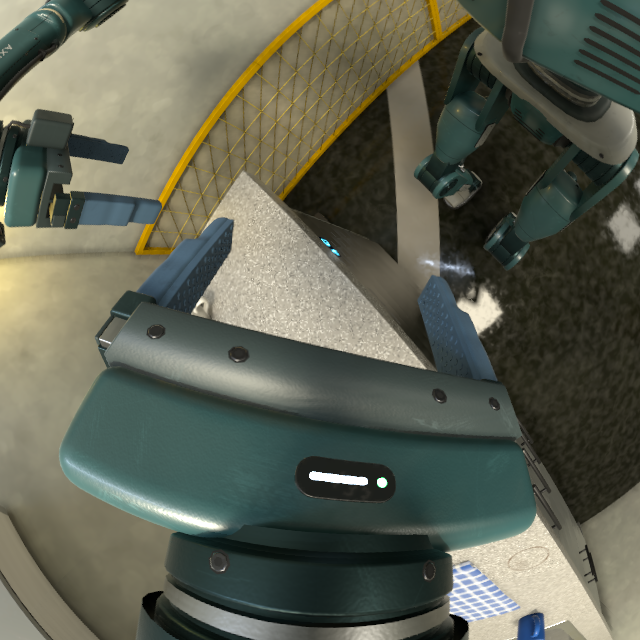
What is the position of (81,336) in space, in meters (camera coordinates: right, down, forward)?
(-0.682, 0.047, 0.604)

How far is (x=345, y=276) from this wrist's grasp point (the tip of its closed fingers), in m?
0.240

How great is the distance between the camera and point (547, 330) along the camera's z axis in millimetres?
964

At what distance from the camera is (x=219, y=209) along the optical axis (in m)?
0.464

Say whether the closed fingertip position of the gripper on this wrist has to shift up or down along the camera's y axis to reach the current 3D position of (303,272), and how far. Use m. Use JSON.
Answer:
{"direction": "up", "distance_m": 0.038}

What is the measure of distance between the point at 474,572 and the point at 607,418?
1.241 m

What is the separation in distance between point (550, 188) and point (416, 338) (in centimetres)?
41.3

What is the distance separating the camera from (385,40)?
30.80 inches

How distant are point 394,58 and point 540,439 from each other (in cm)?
198.4

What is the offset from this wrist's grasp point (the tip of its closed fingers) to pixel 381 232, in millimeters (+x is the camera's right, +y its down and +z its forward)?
(274, -368, 1079)

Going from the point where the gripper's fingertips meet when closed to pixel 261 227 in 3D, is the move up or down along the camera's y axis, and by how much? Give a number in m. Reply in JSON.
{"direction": "up", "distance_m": 0.117}

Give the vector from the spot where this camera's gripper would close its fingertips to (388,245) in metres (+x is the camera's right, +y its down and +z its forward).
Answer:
(0.304, -0.306, 1.076)

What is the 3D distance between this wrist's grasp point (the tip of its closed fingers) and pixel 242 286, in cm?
34.6

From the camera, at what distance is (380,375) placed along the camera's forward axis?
0.218 ft

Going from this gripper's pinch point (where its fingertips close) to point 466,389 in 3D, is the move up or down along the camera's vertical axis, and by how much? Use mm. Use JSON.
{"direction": "down", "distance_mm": 52}

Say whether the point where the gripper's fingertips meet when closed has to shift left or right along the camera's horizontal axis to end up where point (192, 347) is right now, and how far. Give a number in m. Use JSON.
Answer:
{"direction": "left", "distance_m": 0.035}

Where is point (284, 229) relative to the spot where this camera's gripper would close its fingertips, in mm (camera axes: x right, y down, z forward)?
(-61, -106, 265)

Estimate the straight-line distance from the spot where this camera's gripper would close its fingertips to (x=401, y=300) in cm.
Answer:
54.3

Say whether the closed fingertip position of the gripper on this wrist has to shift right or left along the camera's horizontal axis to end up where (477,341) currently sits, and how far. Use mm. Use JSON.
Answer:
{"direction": "right", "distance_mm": 63}

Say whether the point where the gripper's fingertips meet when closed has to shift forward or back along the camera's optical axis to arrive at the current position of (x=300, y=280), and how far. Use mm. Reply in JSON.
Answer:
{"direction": "forward", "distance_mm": 267}
